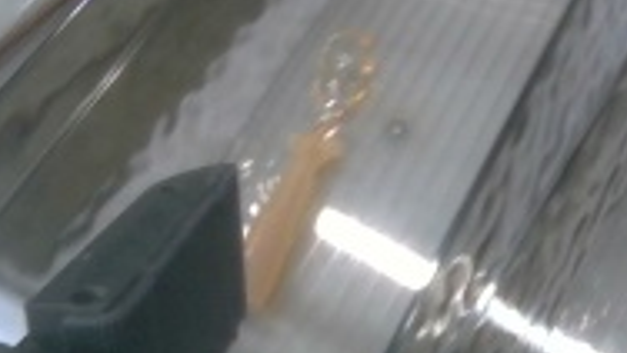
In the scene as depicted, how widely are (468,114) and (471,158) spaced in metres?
0.022

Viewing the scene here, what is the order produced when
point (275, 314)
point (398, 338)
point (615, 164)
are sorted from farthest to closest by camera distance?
point (275, 314) → point (615, 164) → point (398, 338)

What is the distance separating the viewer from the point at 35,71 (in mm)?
305

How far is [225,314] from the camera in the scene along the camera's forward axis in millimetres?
92

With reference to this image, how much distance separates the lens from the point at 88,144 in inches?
11.19

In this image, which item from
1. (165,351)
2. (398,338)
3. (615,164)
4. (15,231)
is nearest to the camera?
(165,351)

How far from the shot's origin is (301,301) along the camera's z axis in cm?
29.0

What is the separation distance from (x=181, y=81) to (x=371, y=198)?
0.092m

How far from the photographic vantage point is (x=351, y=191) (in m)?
0.306

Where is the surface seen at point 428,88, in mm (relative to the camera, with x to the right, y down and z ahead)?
(52, -39, 319)

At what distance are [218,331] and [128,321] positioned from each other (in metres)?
0.023

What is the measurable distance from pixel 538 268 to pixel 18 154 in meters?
0.216

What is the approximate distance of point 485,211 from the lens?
21.1cm

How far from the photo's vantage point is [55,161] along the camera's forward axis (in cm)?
27.5

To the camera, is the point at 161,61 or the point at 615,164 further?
the point at 161,61

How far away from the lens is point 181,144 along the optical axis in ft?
1.055

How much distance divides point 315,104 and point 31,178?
0.406ft

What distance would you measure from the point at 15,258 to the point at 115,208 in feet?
0.141

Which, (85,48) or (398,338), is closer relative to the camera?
(398,338)

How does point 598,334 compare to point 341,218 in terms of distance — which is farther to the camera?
point 341,218

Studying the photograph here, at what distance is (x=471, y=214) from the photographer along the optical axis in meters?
0.199

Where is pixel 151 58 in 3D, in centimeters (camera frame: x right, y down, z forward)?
(-6.2, -4.6, 29.5)

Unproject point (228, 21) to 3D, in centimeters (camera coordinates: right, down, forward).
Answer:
(-3.5, -6.7, 32.1)
